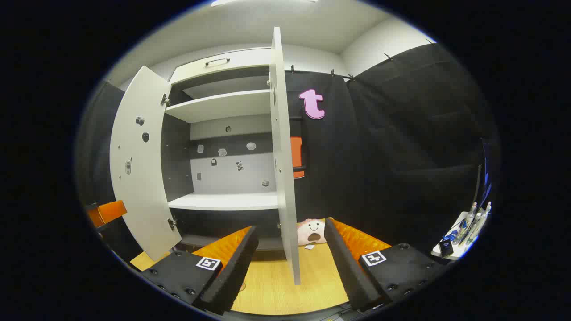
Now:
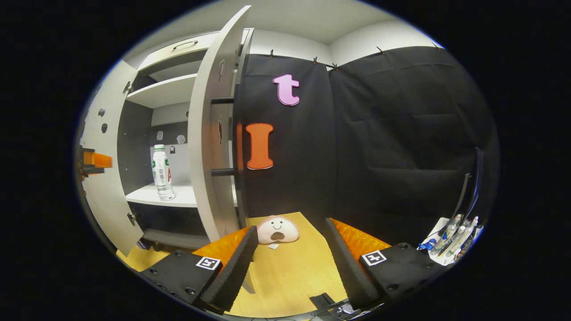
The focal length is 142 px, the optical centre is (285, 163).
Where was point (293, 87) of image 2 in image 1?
[318, 101]
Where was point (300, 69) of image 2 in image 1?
[321, 83]
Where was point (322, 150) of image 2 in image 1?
[350, 158]
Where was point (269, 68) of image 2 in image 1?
[293, 84]
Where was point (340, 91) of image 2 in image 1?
[359, 101]
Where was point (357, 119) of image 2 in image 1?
[378, 127]
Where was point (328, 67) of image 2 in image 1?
[345, 79]
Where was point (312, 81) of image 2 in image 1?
[333, 94]
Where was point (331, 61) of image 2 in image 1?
[346, 72]
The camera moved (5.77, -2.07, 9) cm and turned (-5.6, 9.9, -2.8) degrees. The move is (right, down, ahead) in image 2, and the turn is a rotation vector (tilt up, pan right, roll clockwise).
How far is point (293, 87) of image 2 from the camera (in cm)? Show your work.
Same point in image 1: (318, 101)
Lens distortion: too large to triangulate
Depth ≈ 93.6 cm
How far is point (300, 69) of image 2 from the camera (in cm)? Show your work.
Same point in image 1: (321, 83)
Lens distortion: too large to triangulate
Depth ≈ 92.9 cm
